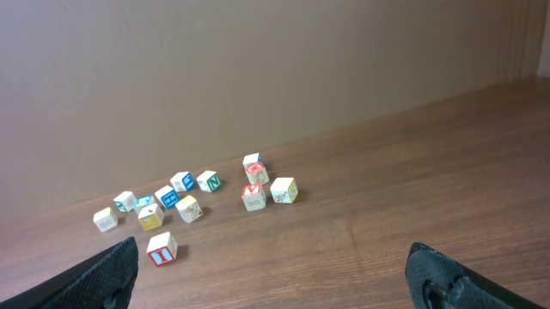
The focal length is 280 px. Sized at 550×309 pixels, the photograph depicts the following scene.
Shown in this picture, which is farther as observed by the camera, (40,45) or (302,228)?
(40,45)

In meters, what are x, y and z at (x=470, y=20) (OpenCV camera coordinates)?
(0.386, -0.260, 0.536)

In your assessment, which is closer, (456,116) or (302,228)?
(302,228)

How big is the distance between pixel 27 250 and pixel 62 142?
230 mm

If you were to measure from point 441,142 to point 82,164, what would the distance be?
2.465ft

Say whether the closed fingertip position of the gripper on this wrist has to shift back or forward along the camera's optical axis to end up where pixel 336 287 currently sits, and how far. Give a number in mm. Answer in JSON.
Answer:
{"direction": "forward", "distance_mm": 191}

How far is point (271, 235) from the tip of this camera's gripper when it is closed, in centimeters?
29.8

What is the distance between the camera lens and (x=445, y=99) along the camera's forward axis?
605 millimetres

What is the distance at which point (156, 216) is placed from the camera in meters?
0.480

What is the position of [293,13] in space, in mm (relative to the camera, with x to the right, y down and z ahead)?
(40, -264, 521)

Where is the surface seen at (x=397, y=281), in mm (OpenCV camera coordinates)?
(123, 125, 271)

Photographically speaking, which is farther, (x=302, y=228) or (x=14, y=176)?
(x=14, y=176)

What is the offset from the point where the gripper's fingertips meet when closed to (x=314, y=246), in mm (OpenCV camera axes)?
(53, 80, 248)

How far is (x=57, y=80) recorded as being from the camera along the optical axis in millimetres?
562

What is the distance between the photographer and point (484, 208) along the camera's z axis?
12.53 inches

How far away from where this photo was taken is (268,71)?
56.9cm

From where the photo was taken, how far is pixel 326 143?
0.579 metres

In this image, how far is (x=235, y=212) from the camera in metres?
0.456

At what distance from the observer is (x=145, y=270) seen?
15.46 inches

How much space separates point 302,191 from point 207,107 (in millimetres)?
288

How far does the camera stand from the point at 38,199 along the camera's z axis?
0.690m

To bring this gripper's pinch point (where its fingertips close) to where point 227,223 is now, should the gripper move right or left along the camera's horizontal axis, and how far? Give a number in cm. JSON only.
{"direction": "left", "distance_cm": 7.0}

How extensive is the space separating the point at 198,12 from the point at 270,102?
0.220 meters

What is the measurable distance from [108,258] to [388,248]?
0.299 metres

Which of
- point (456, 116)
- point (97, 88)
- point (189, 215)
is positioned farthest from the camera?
point (97, 88)

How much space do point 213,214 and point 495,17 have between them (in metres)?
0.650

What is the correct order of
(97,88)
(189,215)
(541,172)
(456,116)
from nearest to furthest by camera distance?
(541,172) → (189,215) → (456,116) → (97,88)
